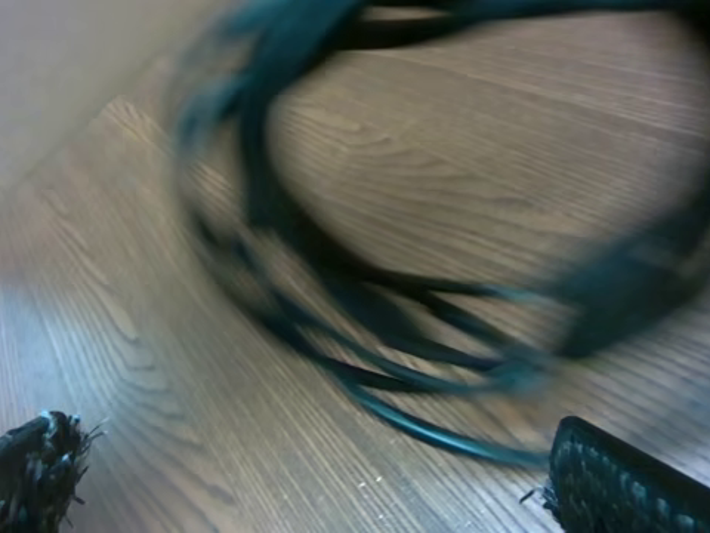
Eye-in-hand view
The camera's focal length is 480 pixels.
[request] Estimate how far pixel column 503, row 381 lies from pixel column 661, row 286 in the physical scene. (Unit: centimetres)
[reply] 10 cm
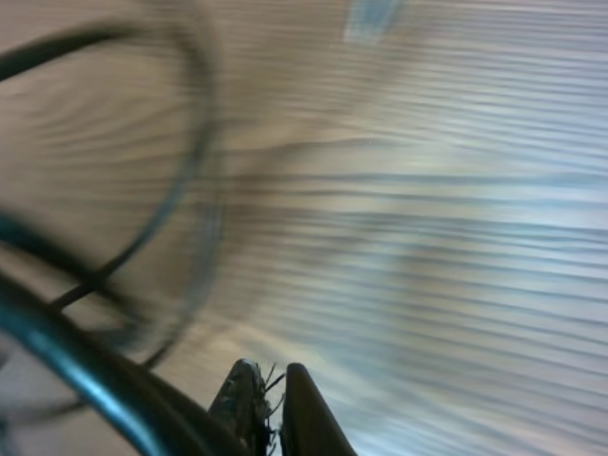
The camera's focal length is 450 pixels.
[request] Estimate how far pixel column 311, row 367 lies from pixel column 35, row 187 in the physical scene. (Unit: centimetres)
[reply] 23 cm
